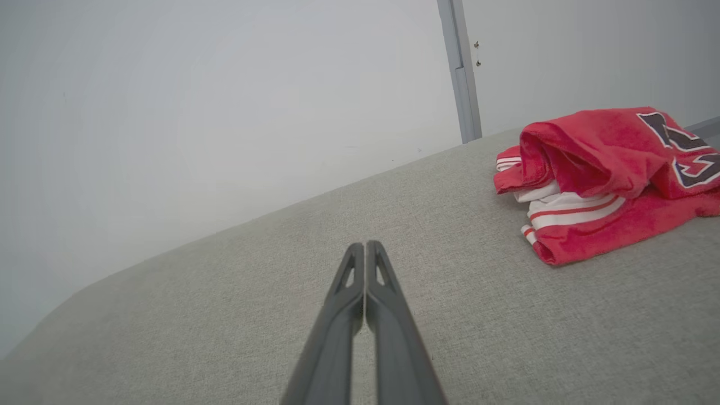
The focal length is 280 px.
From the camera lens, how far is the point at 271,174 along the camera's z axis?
664 millimetres

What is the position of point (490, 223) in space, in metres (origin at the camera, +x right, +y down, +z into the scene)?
(0.130, 0.000, 0.278)

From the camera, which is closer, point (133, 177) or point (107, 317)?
point (107, 317)

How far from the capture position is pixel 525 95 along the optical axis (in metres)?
0.683

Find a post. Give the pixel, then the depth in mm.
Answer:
[462,73], 632 mm

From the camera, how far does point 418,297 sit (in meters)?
0.234

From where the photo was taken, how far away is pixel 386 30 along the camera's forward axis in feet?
1.797

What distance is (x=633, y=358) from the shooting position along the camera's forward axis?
0.155 m

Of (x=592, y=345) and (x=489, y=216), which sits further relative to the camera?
(x=489, y=216)

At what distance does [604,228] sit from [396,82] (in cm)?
50.2

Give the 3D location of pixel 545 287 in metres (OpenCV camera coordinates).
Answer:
(0.138, 0.048, 0.206)

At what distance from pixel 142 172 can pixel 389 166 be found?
22.82 inches

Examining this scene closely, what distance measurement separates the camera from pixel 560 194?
23.3 centimetres

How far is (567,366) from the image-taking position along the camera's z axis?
6.48 inches

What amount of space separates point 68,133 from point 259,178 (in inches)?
16.22

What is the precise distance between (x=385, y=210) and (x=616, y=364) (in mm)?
255

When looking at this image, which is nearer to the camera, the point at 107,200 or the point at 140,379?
the point at 140,379

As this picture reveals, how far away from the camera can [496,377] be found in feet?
0.570
